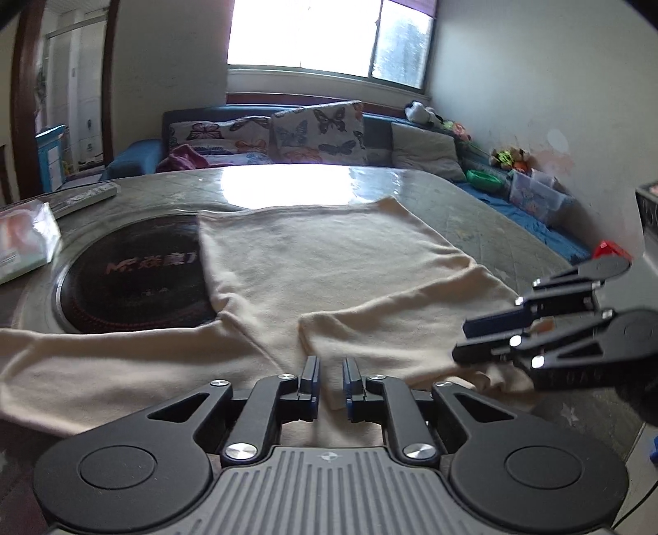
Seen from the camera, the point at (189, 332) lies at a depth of 19 cm.
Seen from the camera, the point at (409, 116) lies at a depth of 213 cm.
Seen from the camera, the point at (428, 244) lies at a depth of 35 cm.
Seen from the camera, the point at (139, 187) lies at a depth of 43 cm.
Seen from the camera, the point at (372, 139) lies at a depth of 196 cm.
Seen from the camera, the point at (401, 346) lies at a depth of 21 cm.
